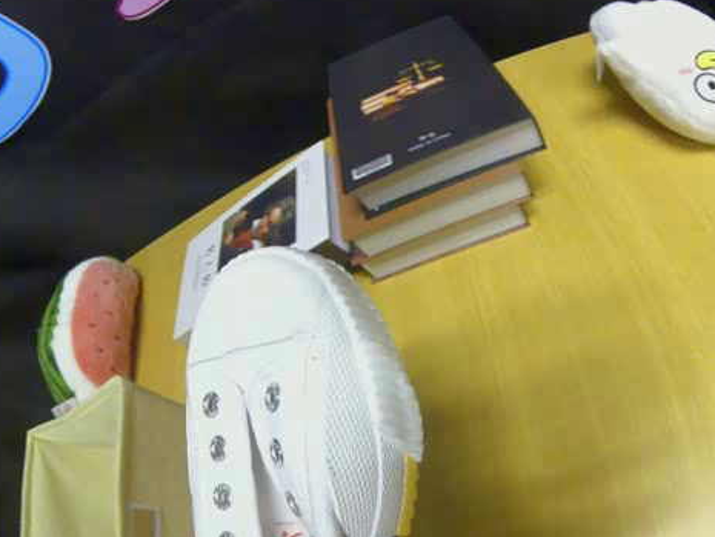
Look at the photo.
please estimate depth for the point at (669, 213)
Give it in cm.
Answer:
The point at (669, 213) sits about 38.6 centimetres away.
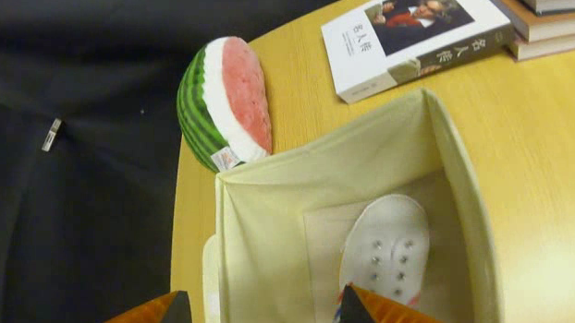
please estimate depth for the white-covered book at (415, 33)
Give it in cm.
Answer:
The white-covered book at (415, 33) sits about 35.3 centimetres away.
